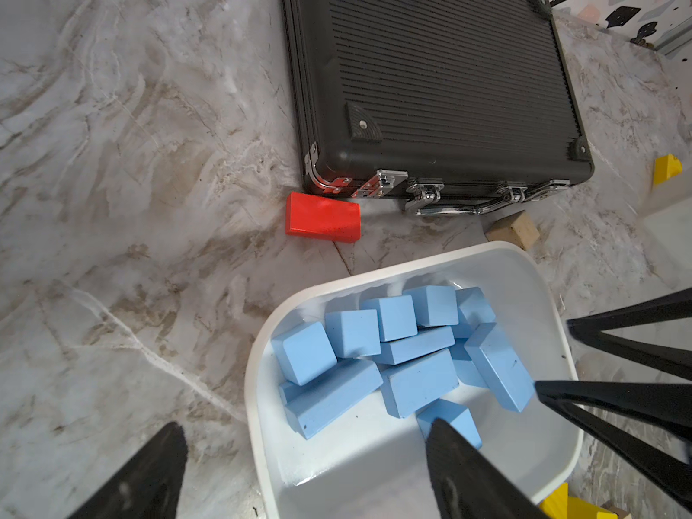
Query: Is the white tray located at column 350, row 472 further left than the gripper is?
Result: no
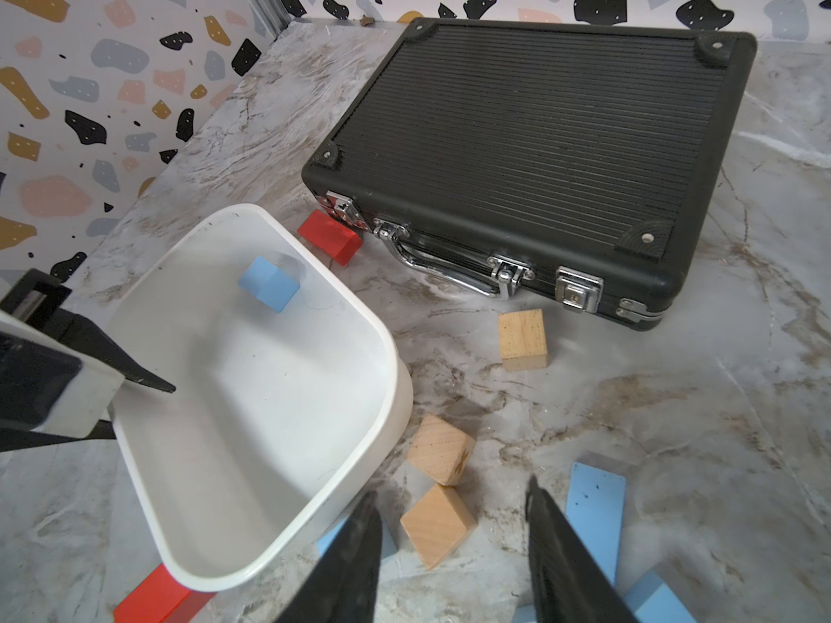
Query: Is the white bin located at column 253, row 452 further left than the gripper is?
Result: yes
